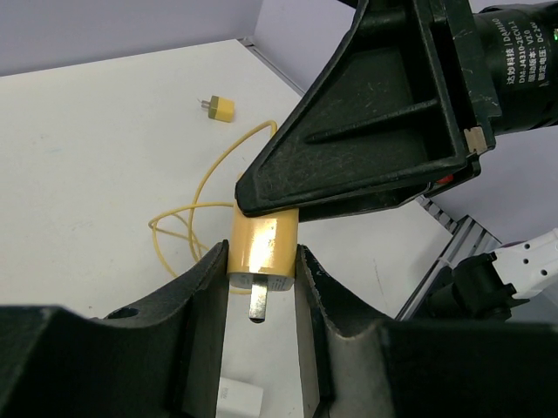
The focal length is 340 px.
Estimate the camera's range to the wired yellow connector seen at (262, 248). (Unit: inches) 5.1 in.
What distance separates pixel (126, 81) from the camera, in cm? 63.8 cm.
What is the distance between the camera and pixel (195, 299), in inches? 3.4 in.
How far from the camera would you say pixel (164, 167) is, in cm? 55.3 cm.
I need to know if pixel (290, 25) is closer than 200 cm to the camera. Yes.
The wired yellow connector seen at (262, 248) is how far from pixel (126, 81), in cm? 63.5 cm.
